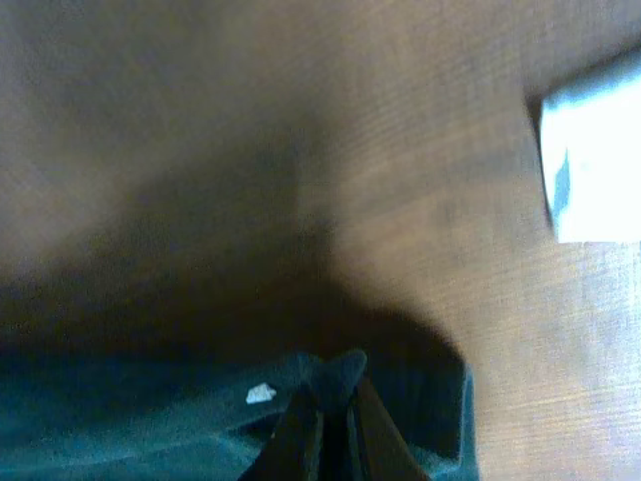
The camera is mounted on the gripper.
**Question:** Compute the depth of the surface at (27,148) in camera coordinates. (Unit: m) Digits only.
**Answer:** 0.192

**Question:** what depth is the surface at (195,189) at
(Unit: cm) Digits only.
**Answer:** 16.5

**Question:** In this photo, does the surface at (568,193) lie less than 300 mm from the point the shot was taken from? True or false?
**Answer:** True

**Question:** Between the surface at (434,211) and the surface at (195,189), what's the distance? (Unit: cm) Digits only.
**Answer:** 8.9

